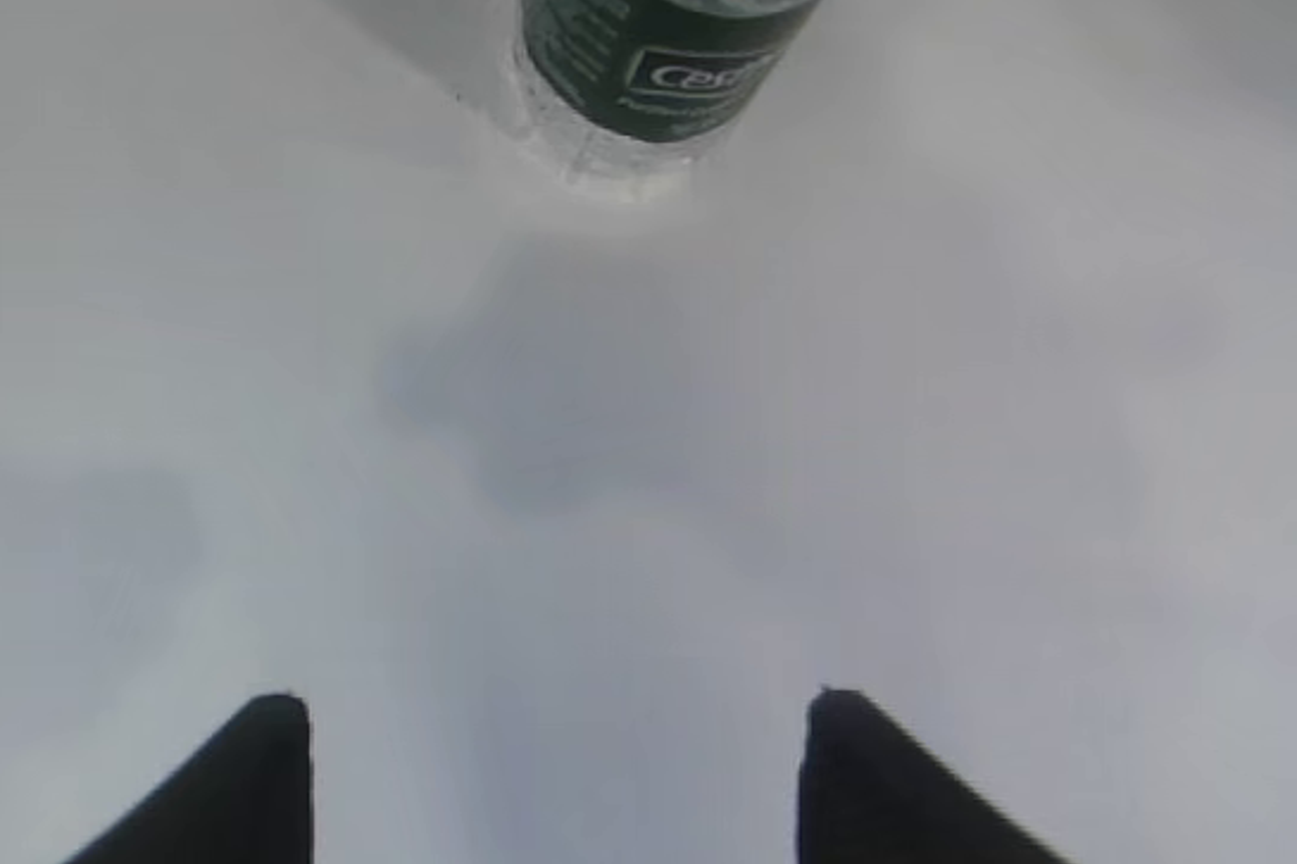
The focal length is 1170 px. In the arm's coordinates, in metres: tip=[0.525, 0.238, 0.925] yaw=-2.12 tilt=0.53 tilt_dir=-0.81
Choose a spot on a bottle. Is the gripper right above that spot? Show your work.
Bottle: pixel (648, 36)
Going straight down, the gripper lands at: (456, 707)
Offset right in the image: about 0.024 m
Offset up in the image: about 0.114 m
Image right, in the arm's axes = (cos(yaw), sin(yaw)) = (cos(-2.12), sin(-2.12)) = (-0.522, -0.853)
Image up, in the arm's axes = (-sin(yaw), cos(yaw)) = (0.853, -0.522)
Move = offset right * image right + offset up * image up = 0.024 * (-0.522, -0.853) + 0.114 * (0.853, -0.522) = (0.085, -0.080) m
Target = tip + move = (0.525, 0.238) + (0.085, -0.080) = (0.610, 0.158) m
Length of the move = sqrt(0.085^2 + (-0.080)^2) = 0.117 m
Lined up (within 0.02 m)? 0.117 >= 0.02, so no
